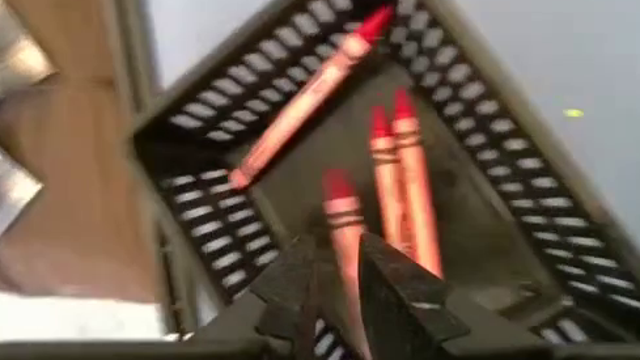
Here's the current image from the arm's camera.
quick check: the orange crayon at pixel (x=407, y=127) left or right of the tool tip right
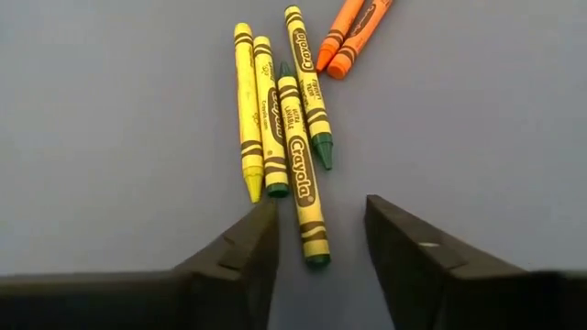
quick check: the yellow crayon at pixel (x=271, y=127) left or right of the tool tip left
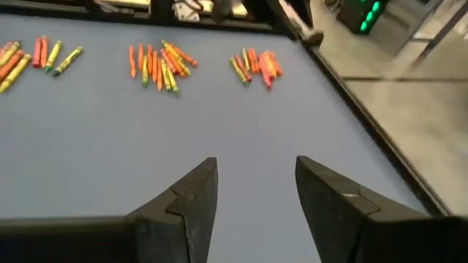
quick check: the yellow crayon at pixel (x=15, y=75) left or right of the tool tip left
